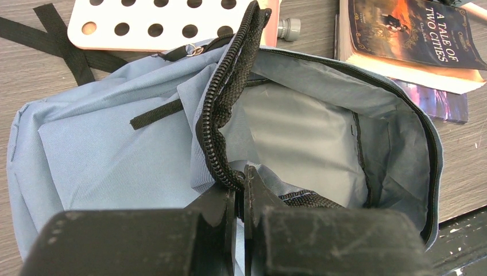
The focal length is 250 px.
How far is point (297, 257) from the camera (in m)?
0.03
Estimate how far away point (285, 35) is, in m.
0.37
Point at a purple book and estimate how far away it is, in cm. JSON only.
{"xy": [443, 104], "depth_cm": 37.4}
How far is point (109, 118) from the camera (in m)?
0.26
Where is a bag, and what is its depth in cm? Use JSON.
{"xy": [278, 109], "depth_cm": 32.4}
